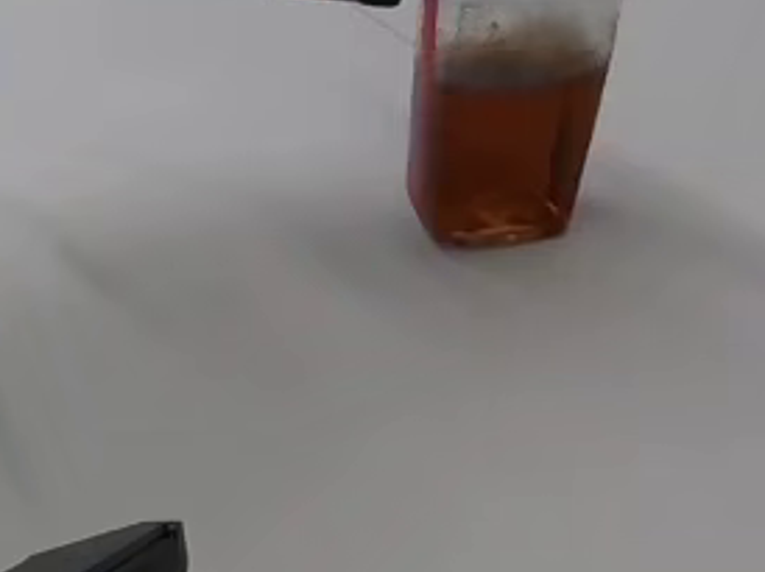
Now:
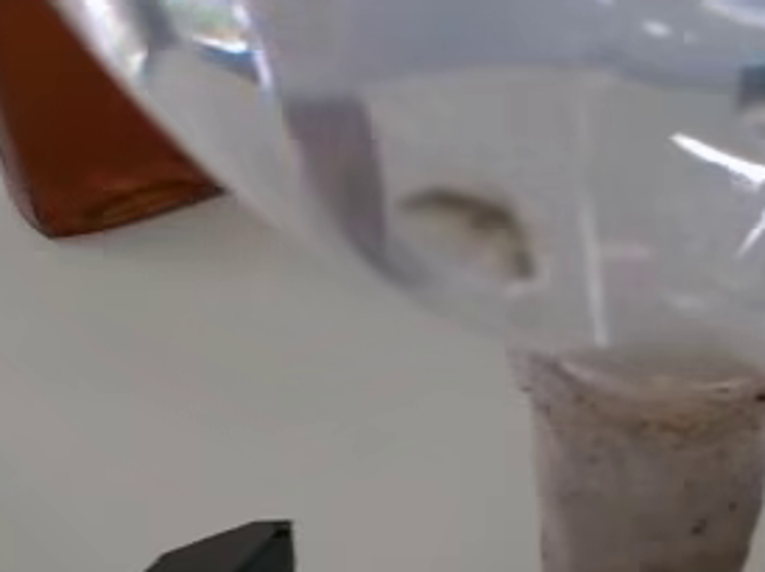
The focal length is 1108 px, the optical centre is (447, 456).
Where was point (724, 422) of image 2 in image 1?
moved
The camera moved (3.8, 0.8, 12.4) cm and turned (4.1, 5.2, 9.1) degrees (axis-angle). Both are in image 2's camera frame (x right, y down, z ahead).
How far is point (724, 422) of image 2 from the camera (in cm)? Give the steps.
In image 1: it moved, so can't triangulate
Estimated depth ≈ 7.1 cm
